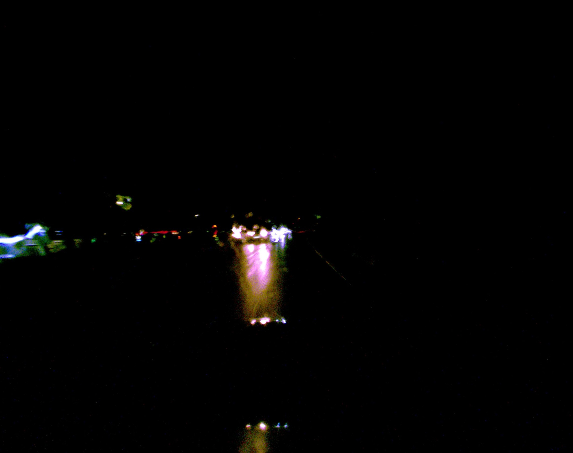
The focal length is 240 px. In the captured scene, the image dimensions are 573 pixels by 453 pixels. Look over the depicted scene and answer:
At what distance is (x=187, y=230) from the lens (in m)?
69.9

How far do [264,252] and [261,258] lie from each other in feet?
10.4

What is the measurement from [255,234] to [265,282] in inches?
791

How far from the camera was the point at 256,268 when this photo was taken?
896 cm

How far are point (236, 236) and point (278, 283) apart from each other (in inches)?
1356

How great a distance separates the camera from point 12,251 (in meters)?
22.1

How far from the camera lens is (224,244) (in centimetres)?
2051

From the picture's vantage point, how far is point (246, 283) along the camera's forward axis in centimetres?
672

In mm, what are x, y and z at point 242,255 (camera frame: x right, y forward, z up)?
(-2447, 12969, -1569)

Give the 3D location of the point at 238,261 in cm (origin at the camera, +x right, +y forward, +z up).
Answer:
(-216, 1062, -155)

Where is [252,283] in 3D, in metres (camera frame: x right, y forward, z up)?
(-0.99, 6.72, -1.58)

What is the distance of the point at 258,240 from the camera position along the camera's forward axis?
86.9 feet

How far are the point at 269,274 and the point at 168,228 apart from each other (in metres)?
58.9

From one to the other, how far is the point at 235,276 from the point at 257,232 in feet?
62.6

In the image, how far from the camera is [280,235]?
5020 centimetres

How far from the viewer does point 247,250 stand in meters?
15.3

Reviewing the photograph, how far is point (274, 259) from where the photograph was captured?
11167 mm
